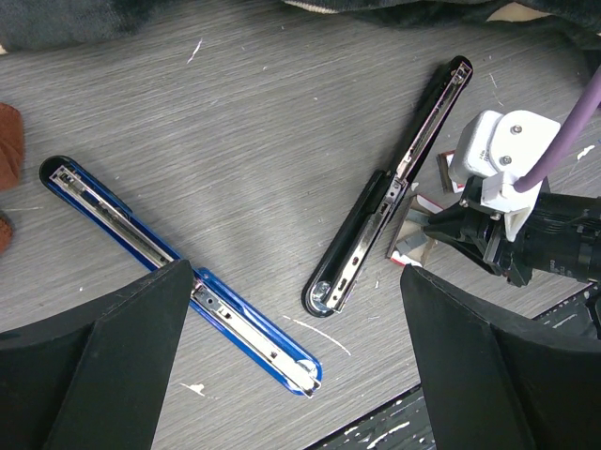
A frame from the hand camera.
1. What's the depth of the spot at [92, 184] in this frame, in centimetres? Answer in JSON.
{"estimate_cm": 27.4}
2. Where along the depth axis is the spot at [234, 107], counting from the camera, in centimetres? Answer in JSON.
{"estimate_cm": 32.5}
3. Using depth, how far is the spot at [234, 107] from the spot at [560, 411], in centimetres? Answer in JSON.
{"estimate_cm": 31.5}
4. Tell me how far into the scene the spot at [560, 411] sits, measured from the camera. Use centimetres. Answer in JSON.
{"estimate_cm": 6.1}
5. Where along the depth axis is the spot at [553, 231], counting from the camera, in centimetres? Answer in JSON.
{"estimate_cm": 23.9}
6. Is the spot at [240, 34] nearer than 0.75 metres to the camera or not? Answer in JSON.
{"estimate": true}
